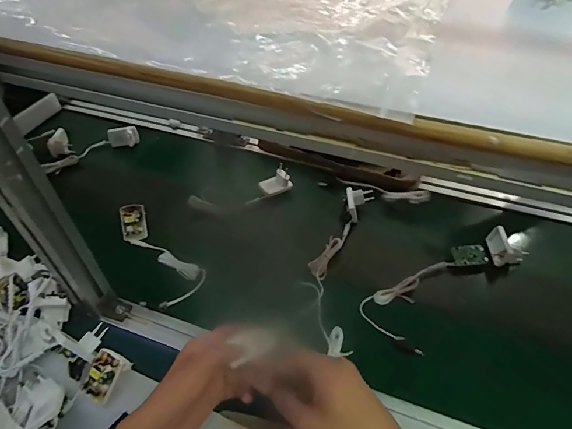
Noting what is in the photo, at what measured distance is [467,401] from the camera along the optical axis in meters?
0.669

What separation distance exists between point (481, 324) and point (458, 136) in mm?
585

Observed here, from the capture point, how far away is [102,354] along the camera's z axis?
0.503m

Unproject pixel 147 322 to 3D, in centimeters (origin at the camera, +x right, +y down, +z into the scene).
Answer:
(-21.0, 16.3, 59.9)

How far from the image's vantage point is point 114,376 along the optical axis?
0.495m

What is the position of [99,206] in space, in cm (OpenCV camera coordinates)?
(-43.0, -2.0, 91.3)

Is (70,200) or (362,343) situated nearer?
(362,343)

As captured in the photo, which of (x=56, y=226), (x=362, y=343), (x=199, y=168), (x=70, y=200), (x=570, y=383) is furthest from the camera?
(x=199, y=168)

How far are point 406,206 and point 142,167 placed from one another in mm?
605

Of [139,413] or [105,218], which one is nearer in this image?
[139,413]

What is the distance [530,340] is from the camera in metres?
0.644

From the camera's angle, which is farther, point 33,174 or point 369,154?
point 33,174

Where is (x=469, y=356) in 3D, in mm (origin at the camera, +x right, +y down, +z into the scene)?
(323, 251, 696)

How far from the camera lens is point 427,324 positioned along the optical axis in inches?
29.45

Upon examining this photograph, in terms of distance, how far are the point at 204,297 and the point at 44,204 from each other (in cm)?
42.6

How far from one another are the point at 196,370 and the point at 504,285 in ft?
1.816

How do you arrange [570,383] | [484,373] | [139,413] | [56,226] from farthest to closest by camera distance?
1. [484,373]
2. [570,383]
3. [56,226]
4. [139,413]

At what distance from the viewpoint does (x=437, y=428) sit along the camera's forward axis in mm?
491

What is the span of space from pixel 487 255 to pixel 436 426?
0.291 metres

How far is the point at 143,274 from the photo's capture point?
0.973 meters

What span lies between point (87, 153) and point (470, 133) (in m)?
0.831

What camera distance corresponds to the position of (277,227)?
0.810 m

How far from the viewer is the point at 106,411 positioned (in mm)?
494
